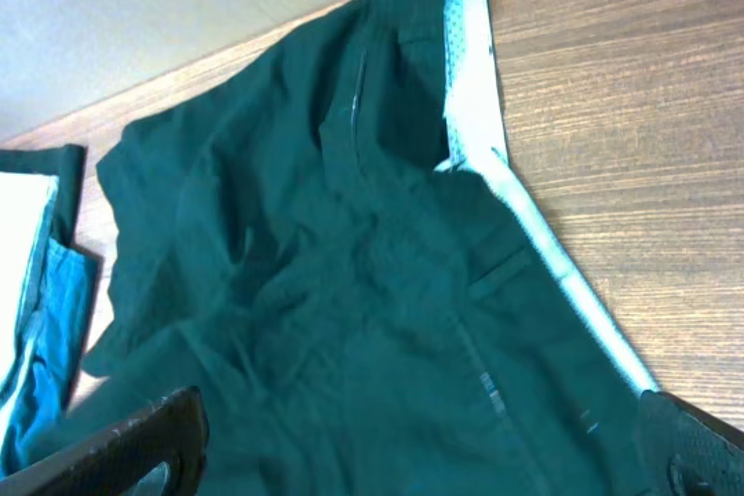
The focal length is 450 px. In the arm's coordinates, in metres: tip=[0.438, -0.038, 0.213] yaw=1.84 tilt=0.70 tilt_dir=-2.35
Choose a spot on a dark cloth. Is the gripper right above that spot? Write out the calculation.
Dark cloth: pixel (335, 291)
Where the gripper would land: (562, 350)
Gap right in the image ≈ -0.183 m
Gap up in the image ≈ 0.042 m
Image right, in the arm's axes = (cos(yaw), sin(yaw)) = (cos(1.84), sin(1.84)) = (-0.266, 0.964)
Image up, in the arm's axes = (-sin(yaw), cos(yaw)) = (-0.964, -0.266)
Move = gap right × image right + gap up × image up = -0.183 × (-0.266, 0.964) + 0.042 × (-0.964, -0.266) = (0.008, -0.188) m
Goal = tip + move = (0.438, -0.038) + (0.008, -0.188) = (0.446, -0.226) m
Length of the move = √(0.008² + (-0.188)²) = 0.188 m
Lined up (within 0.02 m)? 0.188 ≥ 0.02, so no
